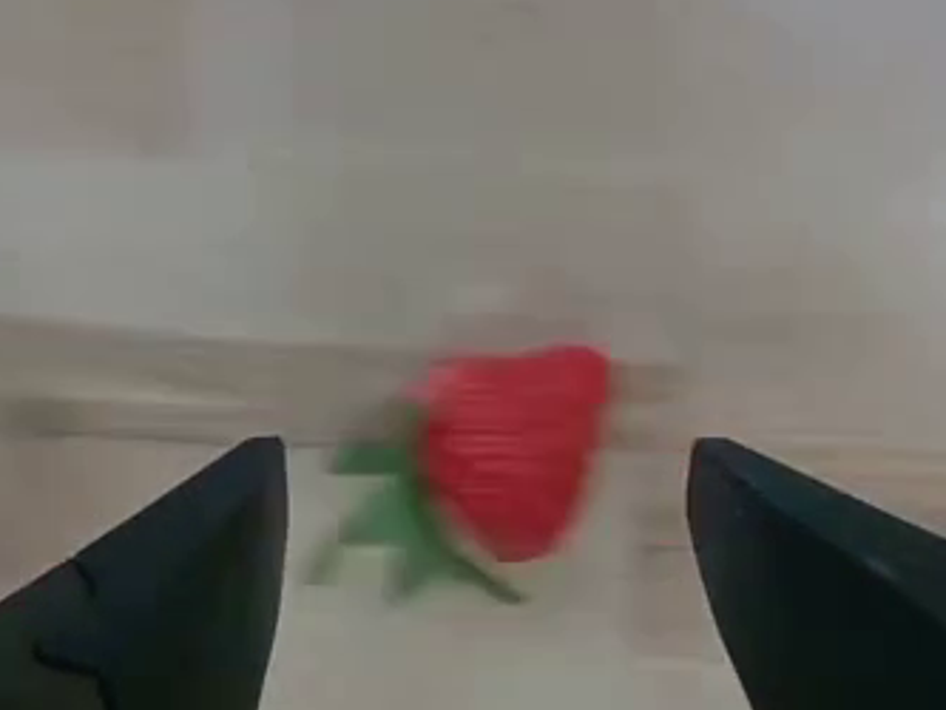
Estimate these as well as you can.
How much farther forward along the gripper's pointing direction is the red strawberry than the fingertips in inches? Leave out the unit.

1.1

